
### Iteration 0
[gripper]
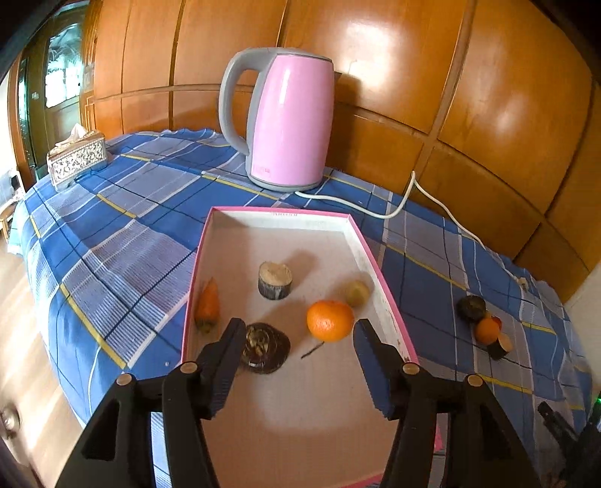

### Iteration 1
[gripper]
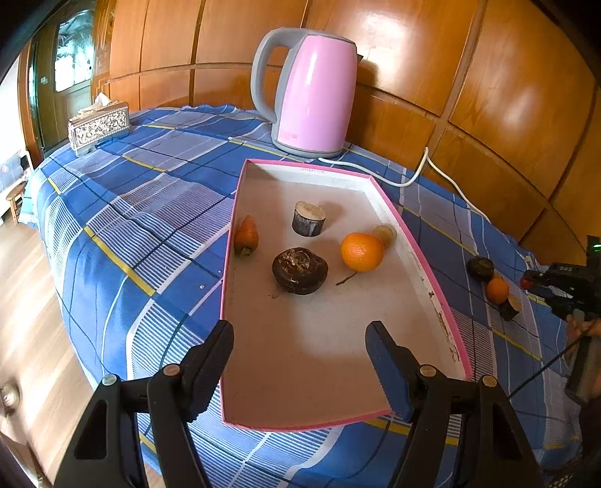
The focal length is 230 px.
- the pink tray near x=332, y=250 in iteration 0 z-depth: 290 millimeters
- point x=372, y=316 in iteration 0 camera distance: 228 millimeters
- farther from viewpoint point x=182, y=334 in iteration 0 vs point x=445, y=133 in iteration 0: point x=445, y=133 in iteration 0
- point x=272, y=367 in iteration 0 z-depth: 159 millimeters
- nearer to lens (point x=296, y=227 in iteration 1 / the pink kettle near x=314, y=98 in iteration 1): point x=296, y=227 in iteration 1
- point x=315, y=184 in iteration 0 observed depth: 393 millimeters
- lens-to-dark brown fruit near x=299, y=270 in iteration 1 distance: 178 millimeters
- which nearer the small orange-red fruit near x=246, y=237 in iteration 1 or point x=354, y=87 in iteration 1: the small orange-red fruit near x=246, y=237 in iteration 1
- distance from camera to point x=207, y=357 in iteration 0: 75 millimeters
